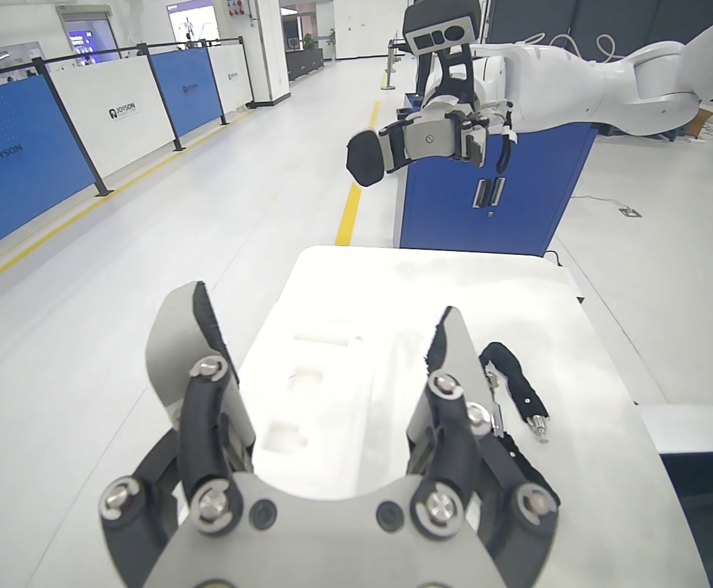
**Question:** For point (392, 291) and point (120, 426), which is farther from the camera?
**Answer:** point (120, 426)

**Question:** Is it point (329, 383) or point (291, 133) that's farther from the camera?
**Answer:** point (291, 133)

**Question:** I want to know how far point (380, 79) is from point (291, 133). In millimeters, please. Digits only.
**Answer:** 3349

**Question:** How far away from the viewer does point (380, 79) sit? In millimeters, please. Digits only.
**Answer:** 6139

